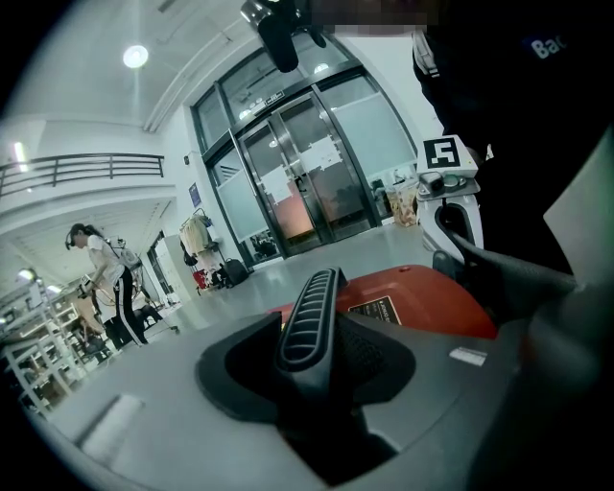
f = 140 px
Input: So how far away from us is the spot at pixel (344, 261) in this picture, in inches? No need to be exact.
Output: Estimated at 56 inches.
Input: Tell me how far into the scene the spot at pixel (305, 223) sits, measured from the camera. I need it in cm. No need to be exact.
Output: Estimated at 243 centimeters.
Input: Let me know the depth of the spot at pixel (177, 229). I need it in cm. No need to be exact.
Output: Looks like 311 centimeters.
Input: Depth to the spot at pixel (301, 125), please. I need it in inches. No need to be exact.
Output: It's 77 inches away.
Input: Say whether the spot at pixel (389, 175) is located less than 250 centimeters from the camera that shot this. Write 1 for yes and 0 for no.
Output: 1
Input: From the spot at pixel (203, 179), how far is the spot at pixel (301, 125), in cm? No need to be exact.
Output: They're about 224 centimeters apart.
